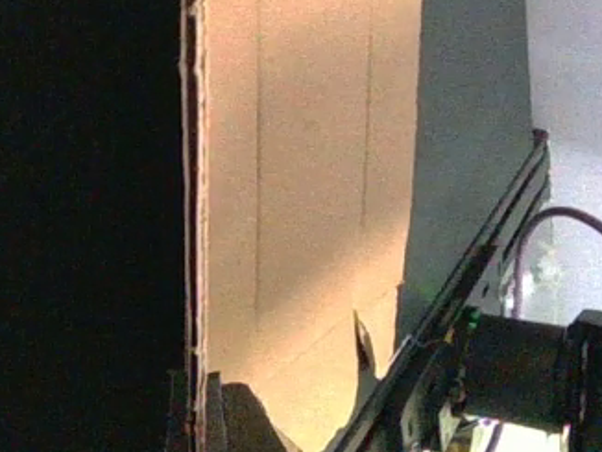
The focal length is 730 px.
Can you tell me which is farther away, the surface at (x=505, y=406) or the surface at (x=58, y=379)?

The surface at (x=505, y=406)

For this image, determine the depth of the surface at (x=124, y=198).

208 millimetres

What's the range from the camera to the surface at (x=106, y=10)?

194 millimetres

Depth estimate for the surface at (x=76, y=432), please.

200 millimetres

